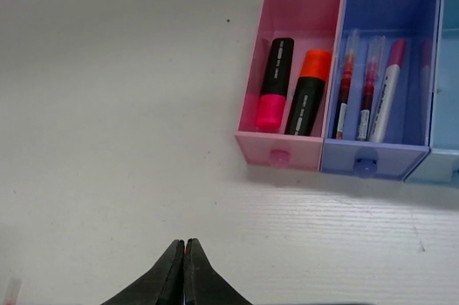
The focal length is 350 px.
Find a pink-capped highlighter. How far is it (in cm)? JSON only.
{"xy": [399, 47], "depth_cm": 33.7}
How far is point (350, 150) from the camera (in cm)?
27.5
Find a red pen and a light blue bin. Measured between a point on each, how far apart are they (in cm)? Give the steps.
Red pen: pixel (377, 42), depth ≈ 34.7 cm
Light blue bin: pixel (449, 166), depth ≈ 26.6 cm
Offset across the image ≈ 13.6 cm
Depth offset = 34.7 - 26.6 = 8.1 cm
Total distance = sqrt(offset across the image^2 + depth offset^2) = sqrt(13.6^2 + 8.1^2) = 15.8 cm
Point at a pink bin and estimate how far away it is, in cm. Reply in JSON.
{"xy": [302, 16], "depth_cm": 35.4}
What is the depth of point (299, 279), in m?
0.321
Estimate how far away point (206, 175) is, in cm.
37.4
